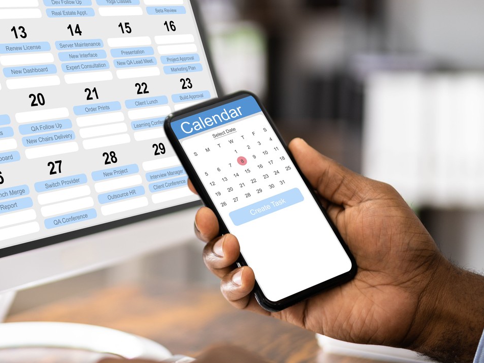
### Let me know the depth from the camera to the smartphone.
80.0 cm

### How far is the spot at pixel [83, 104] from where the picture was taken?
84.5 cm

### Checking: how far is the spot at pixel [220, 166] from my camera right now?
80.2 cm

